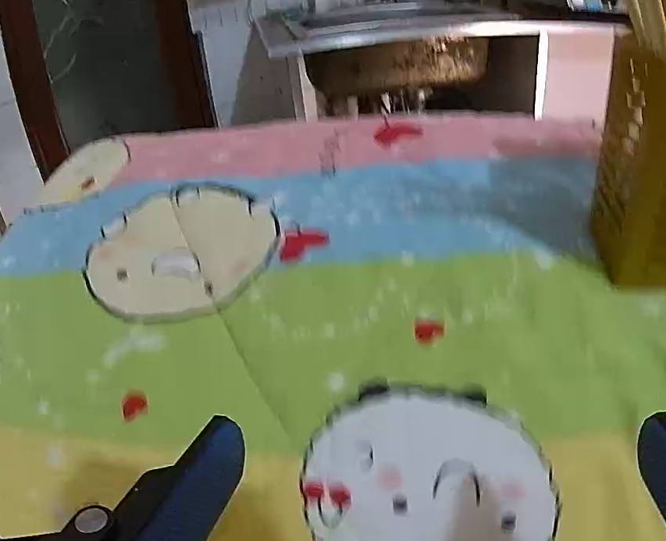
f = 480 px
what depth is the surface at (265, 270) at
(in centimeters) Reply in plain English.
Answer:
The estimated depth of the surface at (265, 270) from the camera is 27.5 centimeters.
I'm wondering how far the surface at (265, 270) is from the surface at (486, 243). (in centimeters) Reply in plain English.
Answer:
Between the surface at (486, 243) and the surface at (265, 270), the distance is 12.6 centimeters.
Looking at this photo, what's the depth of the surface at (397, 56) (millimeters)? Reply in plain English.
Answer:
The surface at (397, 56) appears at a camera distance of 986 millimeters.
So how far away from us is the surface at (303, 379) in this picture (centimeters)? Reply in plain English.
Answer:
From the lens, the surface at (303, 379) is about 21.1 centimeters away.
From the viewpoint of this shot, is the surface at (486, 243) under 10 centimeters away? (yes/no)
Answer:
no
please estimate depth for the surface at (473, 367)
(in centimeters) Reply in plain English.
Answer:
The camera sees the surface at (473, 367) at a depth of 20.2 centimeters.
